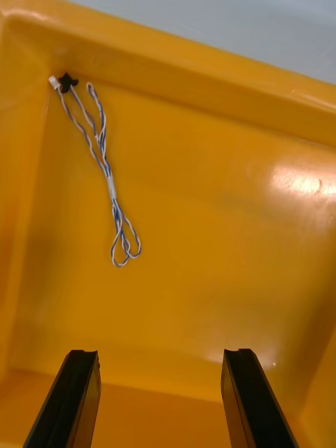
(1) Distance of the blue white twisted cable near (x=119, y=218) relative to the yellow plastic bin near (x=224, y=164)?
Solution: about 9.9 centimeters
